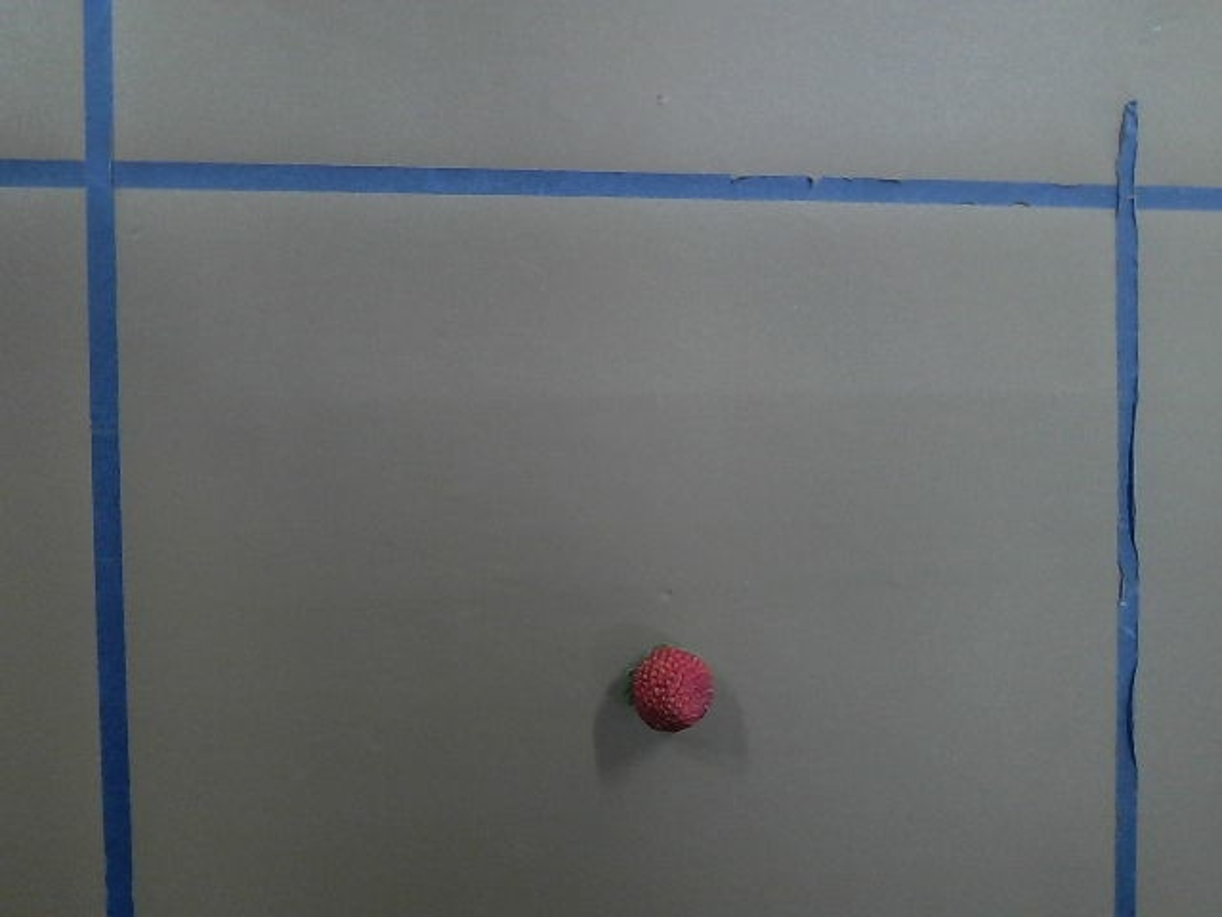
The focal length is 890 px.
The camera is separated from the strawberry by 31.9 centimeters.
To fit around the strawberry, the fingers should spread 3.0 centimeters.
